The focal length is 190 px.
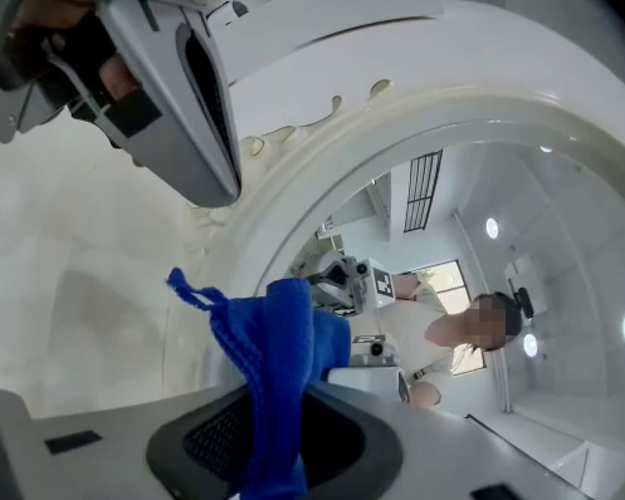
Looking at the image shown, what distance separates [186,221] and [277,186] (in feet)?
0.462

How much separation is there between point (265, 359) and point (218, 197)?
8.6 cm

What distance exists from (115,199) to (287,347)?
0.237m

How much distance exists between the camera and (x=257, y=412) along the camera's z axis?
0.065m

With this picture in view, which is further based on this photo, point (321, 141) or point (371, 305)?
point (371, 305)

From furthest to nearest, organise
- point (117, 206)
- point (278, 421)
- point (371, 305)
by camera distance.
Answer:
point (371, 305), point (117, 206), point (278, 421)

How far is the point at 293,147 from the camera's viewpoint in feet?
0.622

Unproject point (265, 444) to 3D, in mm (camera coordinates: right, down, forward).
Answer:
(-18, 88, 58)

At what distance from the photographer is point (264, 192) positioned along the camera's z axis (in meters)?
0.166

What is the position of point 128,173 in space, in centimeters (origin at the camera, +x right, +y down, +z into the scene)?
(-21.5, -10.3, 16.5)

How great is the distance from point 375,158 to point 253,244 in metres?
0.144

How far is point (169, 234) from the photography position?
0.668 feet

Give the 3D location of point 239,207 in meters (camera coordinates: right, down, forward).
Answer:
(-0.067, -0.041, 0.169)

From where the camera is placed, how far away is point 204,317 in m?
0.134

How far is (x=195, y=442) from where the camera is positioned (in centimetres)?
3.3

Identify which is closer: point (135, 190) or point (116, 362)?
point (116, 362)

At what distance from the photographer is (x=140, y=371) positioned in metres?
0.114

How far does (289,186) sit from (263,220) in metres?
0.037

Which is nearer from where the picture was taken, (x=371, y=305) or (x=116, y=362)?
(x=116, y=362)

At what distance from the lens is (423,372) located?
0.475 metres

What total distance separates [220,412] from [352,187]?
0.208 meters

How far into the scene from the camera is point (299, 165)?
0.548 ft

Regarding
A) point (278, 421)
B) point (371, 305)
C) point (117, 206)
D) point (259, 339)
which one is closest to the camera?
point (278, 421)
